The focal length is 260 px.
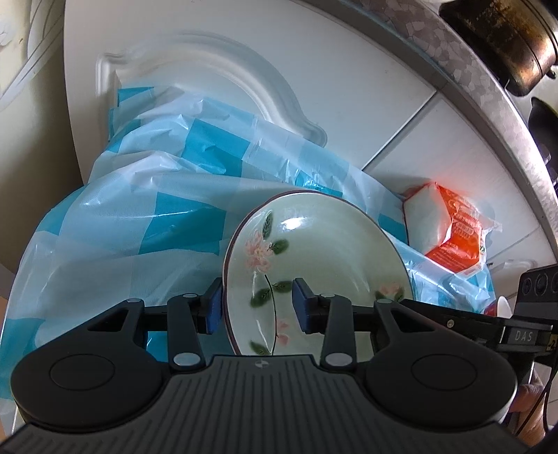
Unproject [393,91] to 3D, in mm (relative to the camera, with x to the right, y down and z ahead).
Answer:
(115, -118, 194)

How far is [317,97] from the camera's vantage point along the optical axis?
219 millimetres

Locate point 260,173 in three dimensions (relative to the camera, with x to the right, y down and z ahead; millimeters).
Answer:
(-5, -39, 213)

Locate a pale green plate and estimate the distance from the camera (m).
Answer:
[324, 258], 0.196 m

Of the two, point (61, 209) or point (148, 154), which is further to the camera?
point (148, 154)

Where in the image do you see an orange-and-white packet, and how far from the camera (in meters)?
(450,238), 0.234 meters

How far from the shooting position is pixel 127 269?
0.13 metres

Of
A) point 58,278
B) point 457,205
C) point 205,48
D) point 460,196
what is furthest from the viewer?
point 460,196

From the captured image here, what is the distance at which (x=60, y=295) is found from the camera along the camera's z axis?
3.99 inches

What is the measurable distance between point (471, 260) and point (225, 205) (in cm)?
28.8

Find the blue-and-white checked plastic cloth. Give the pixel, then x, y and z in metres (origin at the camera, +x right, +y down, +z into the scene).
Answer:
[139,217], at (-0.078, -0.003, 0.147)

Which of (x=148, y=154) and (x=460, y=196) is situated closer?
(x=148, y=154)

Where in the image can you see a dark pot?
[502, 38]

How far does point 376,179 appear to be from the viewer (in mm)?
284

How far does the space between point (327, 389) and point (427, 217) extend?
0.881ft

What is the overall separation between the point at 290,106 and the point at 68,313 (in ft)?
0.79

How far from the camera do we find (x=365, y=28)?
0.493 ft

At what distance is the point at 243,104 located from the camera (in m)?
0.23

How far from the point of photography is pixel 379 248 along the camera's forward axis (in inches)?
8.27

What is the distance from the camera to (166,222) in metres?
0.16

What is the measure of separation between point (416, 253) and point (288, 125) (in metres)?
0.19
